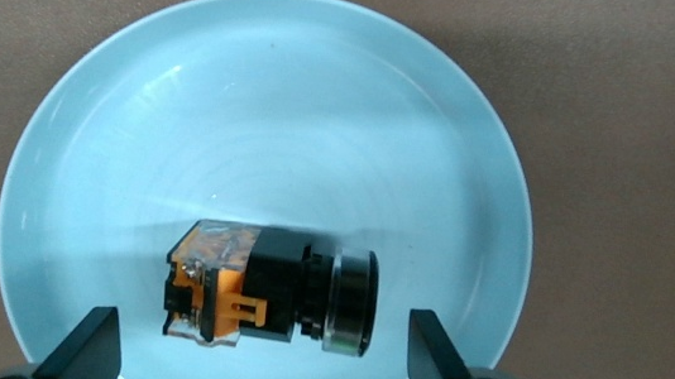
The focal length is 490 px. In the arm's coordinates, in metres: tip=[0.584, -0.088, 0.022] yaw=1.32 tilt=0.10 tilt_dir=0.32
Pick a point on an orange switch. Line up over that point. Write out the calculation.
Orange switch: at (267, 287)
Going straight down, the gripper lands at: (264, 335)
Gap right in the image ≈ 0.002 m
Gap up in the image ≈ 0.021 m
Image right, in the arm's axes = (cos(yaw), sin(yaw)) = (cos(1.32), sin(1.32)) = (0.248, 0.969)
Image up, in the arm's axes = (-sin(yaw), cos(yaw)) = (-0.969, 0.248)
Move = gap right * image right + gap up * image up = 0.002 * (0.248, 0.969) + 0.021 * (-0.969, 0.248) = (-0.020, 0.007) m
Target = tip + move = (0.584, -0.088) + (-0.020, 0.007) = (0.564, -0.081) m
Distance to move = sqrt((-0.020)^2 + 0.007^2) = 0.021 m
Lined up before the move (within 0.02 m)? 0.021 >= 0.02, so no
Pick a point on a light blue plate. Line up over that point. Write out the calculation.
Light blue plate: at (267, 95)
Going straight down, the gripper lands at: (264, 335)
Gap right in the image ≈ 0.003 m
Gap up in the image ≈ 0.079 m
Image right, in the arm's axes = (cos(yaw), sin(yaw)) = (cos(1.32), sin(1.32)) = (0.248, 0.969)
Image up, in the arm's axes = (-sin(yaw), cos(yaw)) = (-0.969, 0.248)
Move = gap right * image right + gap up * image up = 0.003 * (0.248, 0.969) + 0.079 * (-0.969, 0.248) = (-0.076, 0.022) m
Target = tip + move = (0.584, -0.088) + (-0.076, 0.022) = (0.508, -0.066) m
Distance to move = sqrt((-0.076)^2 + 0.022^2) = 0.079 m
Lined up before the move (within 0.02 m)? 0.079 >= 0.02, so no
